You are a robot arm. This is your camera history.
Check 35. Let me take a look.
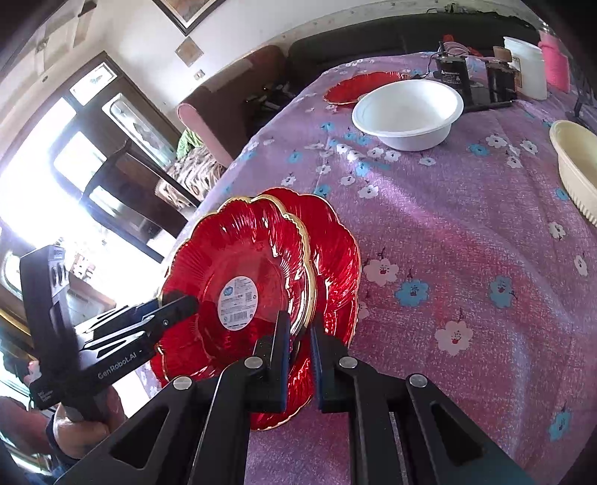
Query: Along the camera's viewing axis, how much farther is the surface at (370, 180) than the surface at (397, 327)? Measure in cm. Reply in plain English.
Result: Just about 7.8 centimeters.
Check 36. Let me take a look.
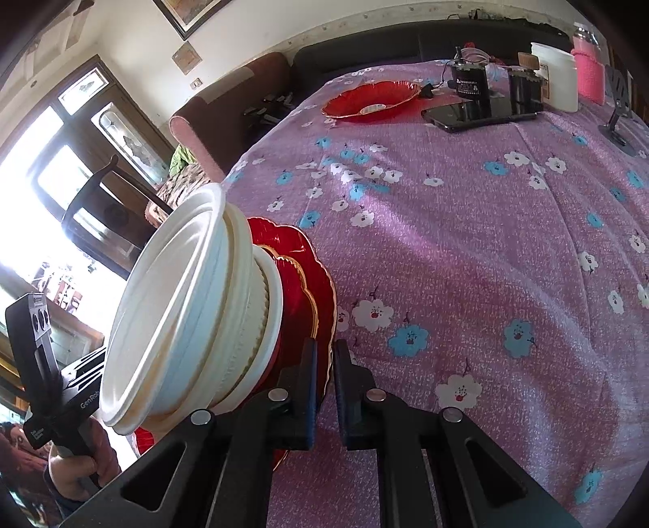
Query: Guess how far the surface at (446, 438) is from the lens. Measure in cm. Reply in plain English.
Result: 5.4 centimeters, roughly.
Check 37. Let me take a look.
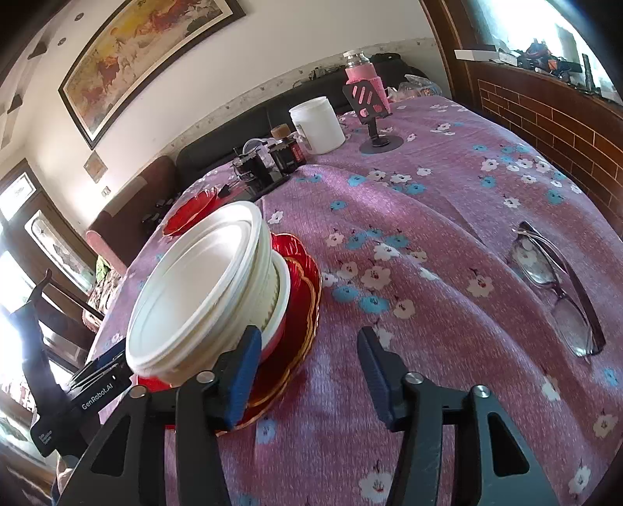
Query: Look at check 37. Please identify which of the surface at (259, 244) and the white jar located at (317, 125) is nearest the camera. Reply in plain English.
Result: The surface at (259, 244), by the look of it.
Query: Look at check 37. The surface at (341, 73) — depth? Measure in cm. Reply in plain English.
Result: Around 118.3 centimeters.
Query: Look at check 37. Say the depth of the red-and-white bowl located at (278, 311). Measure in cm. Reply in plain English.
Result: Depth: 16.5 centimeters.
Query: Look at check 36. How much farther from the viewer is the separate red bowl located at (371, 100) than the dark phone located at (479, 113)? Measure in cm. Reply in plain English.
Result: 12.2 centimeters more distance.
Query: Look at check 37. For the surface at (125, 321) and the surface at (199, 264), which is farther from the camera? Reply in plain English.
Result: It's the surface at (125, 321).
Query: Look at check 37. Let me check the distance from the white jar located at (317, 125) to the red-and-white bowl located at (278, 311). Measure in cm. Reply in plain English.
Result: Best guess: 42.6 centimeters.
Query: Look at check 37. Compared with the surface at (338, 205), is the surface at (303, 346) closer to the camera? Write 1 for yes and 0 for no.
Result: 1
